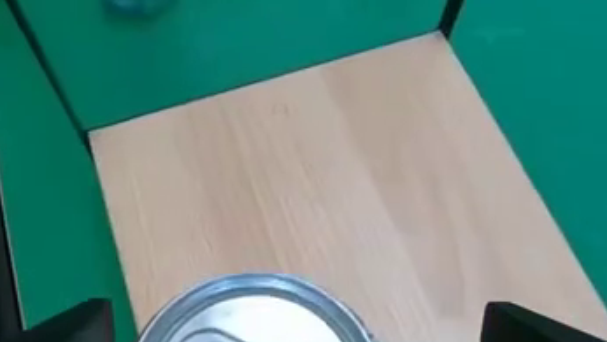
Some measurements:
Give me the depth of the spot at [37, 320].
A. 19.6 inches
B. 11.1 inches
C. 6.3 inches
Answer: B.
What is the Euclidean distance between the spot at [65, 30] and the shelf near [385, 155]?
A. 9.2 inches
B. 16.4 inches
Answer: A.
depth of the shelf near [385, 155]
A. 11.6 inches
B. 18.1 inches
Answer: A.
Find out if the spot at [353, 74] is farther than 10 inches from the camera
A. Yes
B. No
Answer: A.
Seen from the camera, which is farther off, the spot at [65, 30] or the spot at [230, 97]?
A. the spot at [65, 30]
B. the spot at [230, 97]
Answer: A.
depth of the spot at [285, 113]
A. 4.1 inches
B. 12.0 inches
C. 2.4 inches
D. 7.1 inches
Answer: B.
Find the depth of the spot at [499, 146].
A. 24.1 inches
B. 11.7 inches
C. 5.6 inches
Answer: B.
